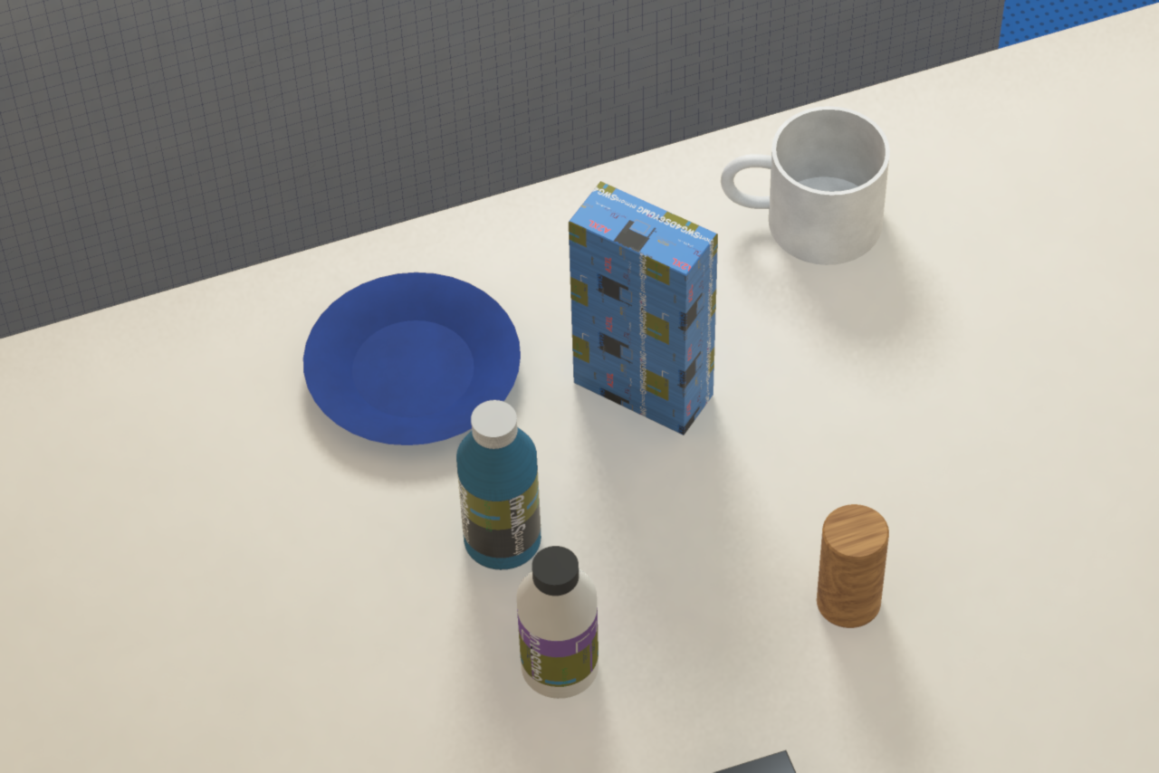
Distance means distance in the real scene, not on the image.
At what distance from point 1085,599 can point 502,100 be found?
78.7 centimetres

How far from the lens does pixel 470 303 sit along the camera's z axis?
7.028ft

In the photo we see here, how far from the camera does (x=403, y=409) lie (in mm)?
2098

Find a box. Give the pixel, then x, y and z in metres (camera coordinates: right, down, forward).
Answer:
(643, 306), at (0.043, -0.054, 1.993)

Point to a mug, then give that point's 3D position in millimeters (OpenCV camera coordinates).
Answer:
(821,185), at (183, -152, 2217)

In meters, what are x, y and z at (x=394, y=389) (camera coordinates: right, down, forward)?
(-0.133, 0.002, 2.109)

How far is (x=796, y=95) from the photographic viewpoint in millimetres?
2678

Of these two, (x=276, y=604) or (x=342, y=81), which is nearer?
(x=276, y=604)

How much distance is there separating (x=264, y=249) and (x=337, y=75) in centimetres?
20.8

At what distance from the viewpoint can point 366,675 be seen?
1971 millimetres

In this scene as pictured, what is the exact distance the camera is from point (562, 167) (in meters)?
2.64

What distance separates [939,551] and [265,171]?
765mm

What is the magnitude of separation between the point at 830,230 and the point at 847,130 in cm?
8.3

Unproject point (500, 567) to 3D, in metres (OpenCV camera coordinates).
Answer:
(-0.054, 0.125, 2.017)

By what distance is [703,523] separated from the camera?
2039 mm

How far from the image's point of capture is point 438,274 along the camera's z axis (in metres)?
2.15

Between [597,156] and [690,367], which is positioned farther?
[597,156]

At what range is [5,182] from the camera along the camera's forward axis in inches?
94.57
